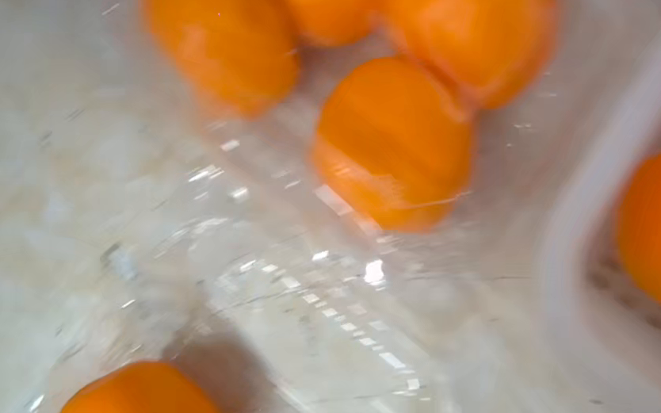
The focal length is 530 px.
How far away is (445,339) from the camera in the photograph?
0.267m

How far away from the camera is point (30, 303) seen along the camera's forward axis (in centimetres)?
29.4

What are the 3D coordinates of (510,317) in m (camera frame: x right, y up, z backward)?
(0.093, -0.053, -0.265)

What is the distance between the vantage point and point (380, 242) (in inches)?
10.96

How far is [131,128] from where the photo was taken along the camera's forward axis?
11.93 inches

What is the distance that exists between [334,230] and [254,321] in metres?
0.062

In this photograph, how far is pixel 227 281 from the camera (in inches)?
11.19

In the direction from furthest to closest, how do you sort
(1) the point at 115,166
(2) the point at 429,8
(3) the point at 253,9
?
(1) the point at 115,166
(3) the point at 253,9
(2) the point at 429,8

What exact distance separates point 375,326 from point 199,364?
0.310ft

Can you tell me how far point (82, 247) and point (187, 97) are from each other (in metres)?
0.095

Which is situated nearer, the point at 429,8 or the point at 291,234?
the point at 429,8

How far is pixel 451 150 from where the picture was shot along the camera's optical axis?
0.239 meters

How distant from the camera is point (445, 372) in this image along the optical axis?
265 mm

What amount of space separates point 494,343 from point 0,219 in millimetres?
274

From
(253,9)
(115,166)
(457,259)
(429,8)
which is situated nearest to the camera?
(429,8)

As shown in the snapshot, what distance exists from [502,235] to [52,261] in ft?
0.793

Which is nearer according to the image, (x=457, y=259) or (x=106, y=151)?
(x=457, y=259)

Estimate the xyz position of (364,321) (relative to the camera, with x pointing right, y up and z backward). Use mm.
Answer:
(19, -56, -273)

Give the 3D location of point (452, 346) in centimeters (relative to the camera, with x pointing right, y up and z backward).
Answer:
(6.3, -6.7, -26.6)

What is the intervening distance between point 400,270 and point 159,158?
0.468 ft

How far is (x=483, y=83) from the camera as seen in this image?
0.757 ft

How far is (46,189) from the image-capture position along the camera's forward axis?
30.3cm
